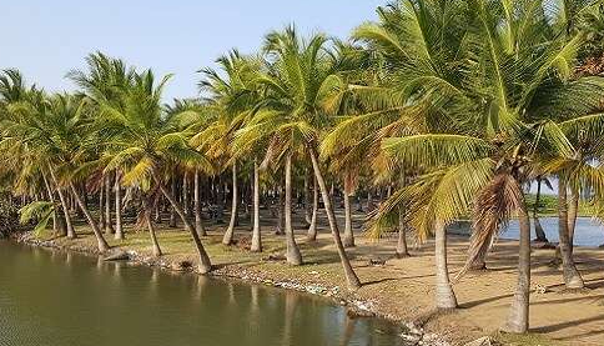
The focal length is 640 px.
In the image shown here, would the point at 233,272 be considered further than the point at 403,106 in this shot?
Yes

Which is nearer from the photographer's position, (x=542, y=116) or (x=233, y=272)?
(x=542, y=116)

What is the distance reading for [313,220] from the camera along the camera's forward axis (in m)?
37.0

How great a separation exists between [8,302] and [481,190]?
17504mm

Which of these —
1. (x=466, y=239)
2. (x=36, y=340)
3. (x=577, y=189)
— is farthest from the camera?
(x=466, y=239)

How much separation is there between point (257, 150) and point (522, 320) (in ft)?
56.3

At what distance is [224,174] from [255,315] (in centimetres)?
3331

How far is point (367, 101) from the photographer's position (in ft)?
70.2

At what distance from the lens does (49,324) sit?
1937cm

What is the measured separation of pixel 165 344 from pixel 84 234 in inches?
1214

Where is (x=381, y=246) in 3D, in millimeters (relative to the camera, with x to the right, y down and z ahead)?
(4274, 4000, 34965)

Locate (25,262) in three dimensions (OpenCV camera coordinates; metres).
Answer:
(-15.15, 4.93, 33.96)

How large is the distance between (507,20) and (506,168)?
132 inches

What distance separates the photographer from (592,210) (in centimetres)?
1406

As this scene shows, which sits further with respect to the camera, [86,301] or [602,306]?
[86,301]

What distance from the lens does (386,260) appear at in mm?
29909

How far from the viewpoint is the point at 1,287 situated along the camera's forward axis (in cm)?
2569

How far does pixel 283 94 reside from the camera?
23.7 m

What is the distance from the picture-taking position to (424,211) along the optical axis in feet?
46.4

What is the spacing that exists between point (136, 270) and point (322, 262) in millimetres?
9373

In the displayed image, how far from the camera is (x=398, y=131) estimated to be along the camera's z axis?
1758cm

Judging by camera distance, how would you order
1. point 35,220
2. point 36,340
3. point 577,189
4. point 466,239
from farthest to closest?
point 35,220 > point 466,239 > point 36,340 > point 577,189

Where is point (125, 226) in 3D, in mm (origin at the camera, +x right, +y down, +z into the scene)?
(-14159, 4306, 50227)
